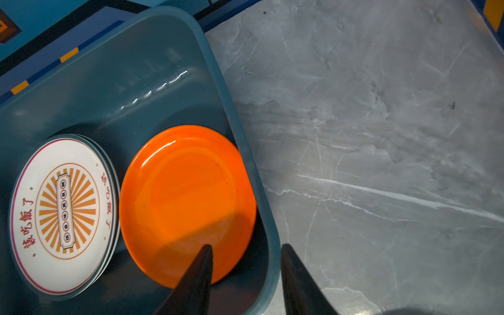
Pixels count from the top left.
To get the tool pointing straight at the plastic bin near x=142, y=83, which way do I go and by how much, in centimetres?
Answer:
left 12.1 centimeters, then up 6.1 centimeters
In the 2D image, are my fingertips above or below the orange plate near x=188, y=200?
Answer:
below
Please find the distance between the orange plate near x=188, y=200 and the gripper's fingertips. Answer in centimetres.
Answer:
approx. 11.7 centimeters
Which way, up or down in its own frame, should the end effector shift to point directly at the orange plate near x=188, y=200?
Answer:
down
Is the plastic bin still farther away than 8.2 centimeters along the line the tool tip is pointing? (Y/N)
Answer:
Y
